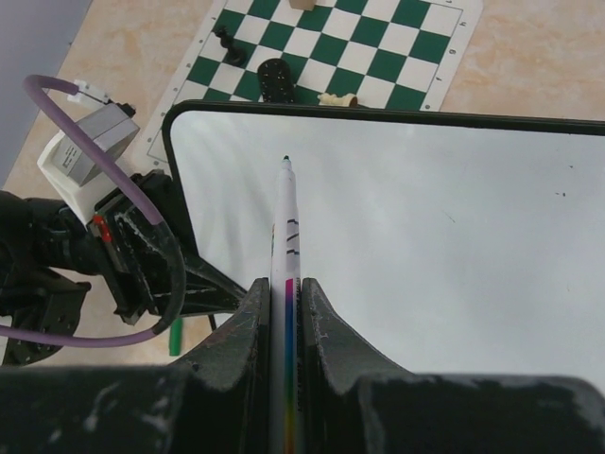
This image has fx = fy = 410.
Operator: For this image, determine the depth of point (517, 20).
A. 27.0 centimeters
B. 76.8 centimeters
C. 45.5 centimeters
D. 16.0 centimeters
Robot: C. 45.5 centimeters
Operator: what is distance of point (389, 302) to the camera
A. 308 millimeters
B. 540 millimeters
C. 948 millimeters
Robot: A. 308 millimeters
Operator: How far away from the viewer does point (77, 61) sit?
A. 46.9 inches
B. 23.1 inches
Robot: B. 23.1 inches
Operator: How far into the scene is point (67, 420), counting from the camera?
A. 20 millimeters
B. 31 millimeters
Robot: B. 31 millimeters
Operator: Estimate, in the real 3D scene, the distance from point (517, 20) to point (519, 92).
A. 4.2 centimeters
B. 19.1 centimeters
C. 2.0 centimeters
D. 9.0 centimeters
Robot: D. 9.0 centimeters
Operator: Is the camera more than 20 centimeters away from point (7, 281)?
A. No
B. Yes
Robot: B. Yes
